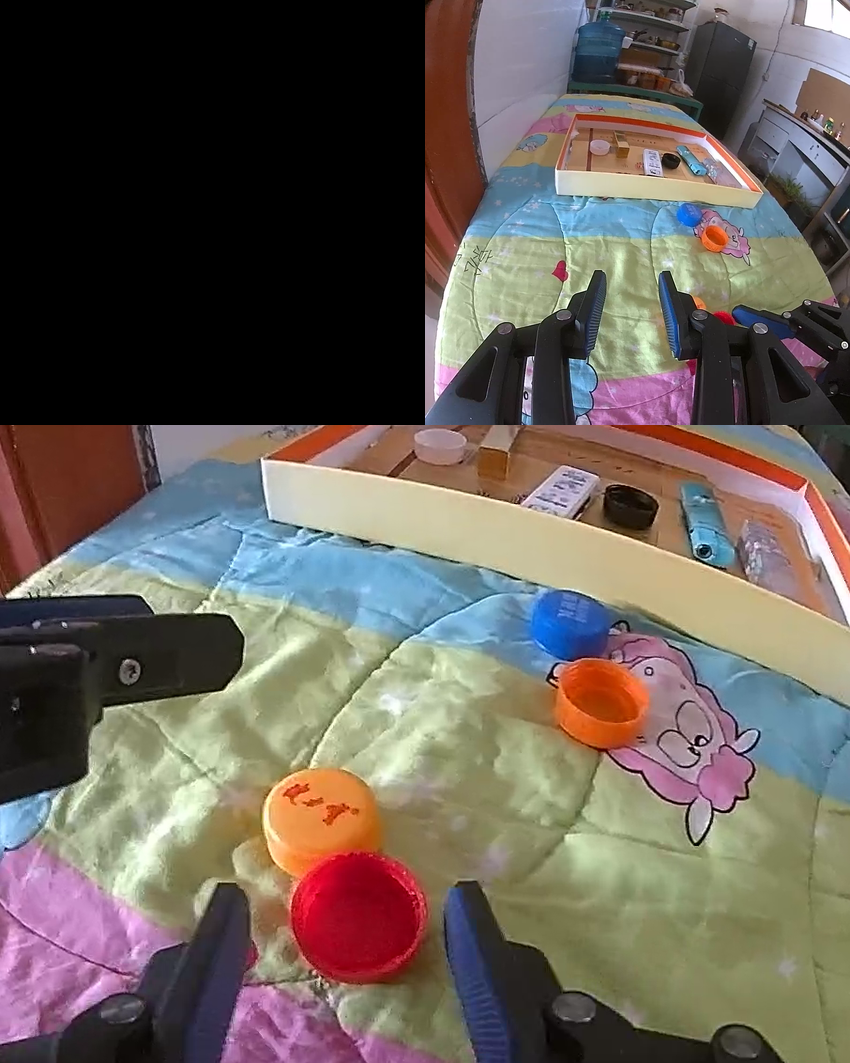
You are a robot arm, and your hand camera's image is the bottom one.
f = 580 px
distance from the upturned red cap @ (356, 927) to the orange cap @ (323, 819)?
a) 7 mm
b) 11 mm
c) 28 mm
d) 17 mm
c
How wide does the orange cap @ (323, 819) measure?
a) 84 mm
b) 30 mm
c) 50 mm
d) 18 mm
b
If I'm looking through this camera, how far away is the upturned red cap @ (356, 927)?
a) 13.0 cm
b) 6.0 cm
a
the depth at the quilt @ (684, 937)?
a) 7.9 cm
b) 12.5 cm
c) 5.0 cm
b
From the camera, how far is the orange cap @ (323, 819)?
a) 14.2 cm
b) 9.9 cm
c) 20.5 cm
a
